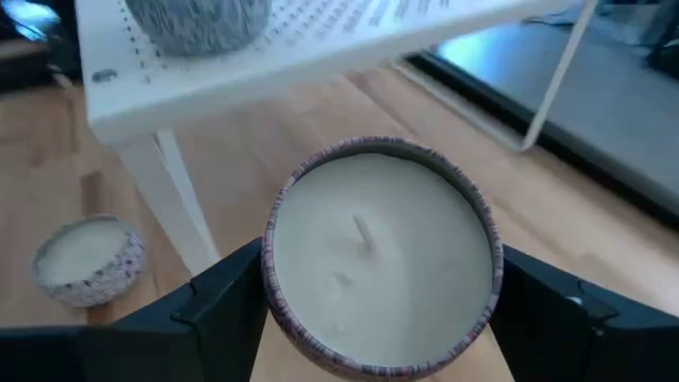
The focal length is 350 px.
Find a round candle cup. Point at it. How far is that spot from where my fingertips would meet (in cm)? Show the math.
Where the fingertips would meet: at (380, 250), depth ≈ 10.9 cm
Round candle cup: at (382, 255), depth ≈ 8.4 cm
Forward = object depth − fingertip depth = 8.4 − 10.9 = -2.5 cm
Right of the fingertips ≈ -0.2 cm
Down from the fingertips ≈ -0.3 cm
Total distance = √(forward² + right² + down²) = √((-2.5)² + (-0.2)² + (-0.3)²) = 2.5 cm
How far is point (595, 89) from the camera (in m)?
2.076
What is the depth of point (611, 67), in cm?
225.3
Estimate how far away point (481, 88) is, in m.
0.394
